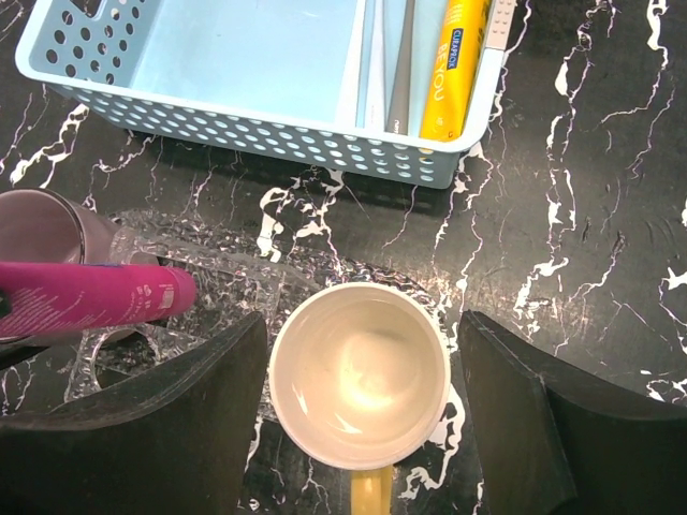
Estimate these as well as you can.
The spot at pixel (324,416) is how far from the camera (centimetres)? Close to 23.7 centimetres.
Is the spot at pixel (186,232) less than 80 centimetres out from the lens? Yes.
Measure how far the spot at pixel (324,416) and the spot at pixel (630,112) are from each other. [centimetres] 28.9 centimetres or so.
